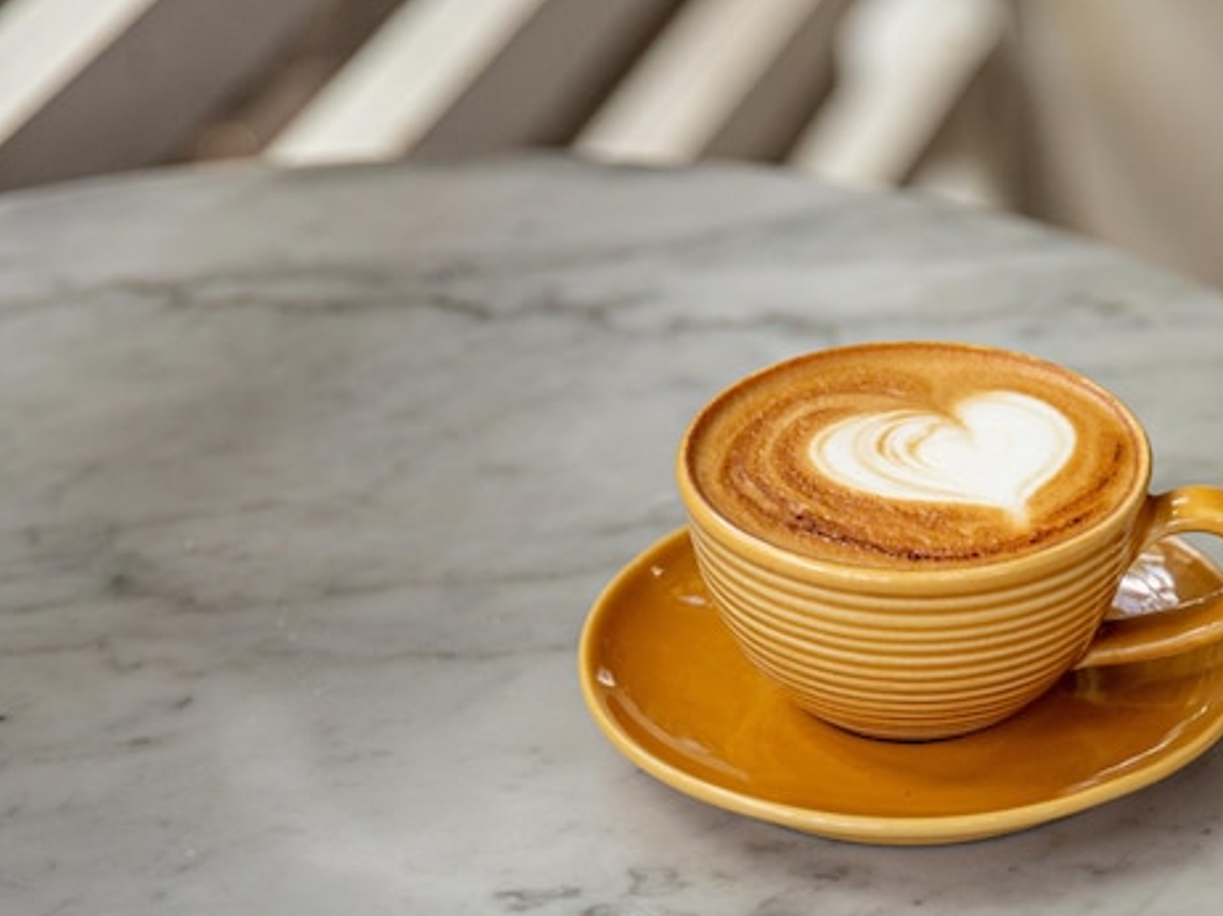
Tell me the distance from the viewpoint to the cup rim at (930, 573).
0.569m

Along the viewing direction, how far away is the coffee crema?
0.619m

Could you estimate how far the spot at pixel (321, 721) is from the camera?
0.644m

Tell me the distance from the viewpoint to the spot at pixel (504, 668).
0.661m

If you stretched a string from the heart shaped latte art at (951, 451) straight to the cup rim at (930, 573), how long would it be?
0.056m

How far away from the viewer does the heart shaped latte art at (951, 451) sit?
0.620m

